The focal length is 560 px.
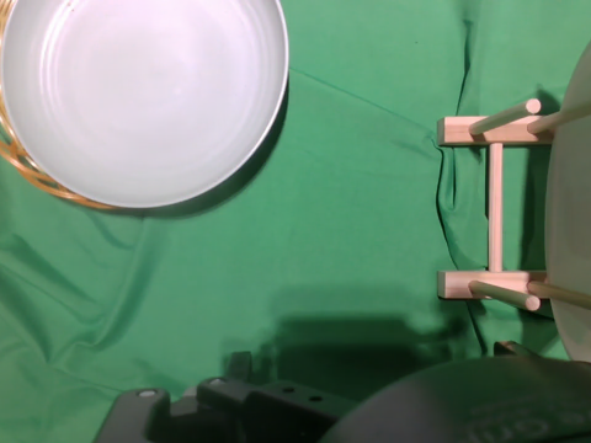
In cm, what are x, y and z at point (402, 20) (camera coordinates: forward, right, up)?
(42.1, 7.9, 15.0)

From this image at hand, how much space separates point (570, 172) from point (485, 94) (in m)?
0.087

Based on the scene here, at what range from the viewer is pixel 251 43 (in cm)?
39.2

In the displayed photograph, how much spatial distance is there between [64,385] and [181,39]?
0.890ft

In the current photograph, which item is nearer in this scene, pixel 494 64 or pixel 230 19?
pixel 230 19

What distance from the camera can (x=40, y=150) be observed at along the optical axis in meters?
0.375

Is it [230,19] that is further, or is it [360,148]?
[360,148]

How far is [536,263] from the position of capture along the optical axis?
42.9 cm

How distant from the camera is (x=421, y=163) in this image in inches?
16.68

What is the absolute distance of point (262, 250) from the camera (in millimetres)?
420

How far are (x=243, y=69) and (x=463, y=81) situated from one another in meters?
0.166

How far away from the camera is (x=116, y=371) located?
1.362 feet

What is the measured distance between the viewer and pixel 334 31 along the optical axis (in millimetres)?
419

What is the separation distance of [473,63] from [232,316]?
26.2cm

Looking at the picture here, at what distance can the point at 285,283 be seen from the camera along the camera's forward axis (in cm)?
42.1

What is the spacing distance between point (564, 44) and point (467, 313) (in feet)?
0.700

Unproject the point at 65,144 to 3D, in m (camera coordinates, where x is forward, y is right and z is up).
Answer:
(0.385, -0.161, 0.054)

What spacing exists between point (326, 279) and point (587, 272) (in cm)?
17.2

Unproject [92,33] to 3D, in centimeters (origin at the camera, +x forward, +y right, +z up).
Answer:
(39.7, -14.5, 13.5)

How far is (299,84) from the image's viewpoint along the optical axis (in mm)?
419

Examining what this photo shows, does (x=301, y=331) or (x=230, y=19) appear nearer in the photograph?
(x=230, y=19)
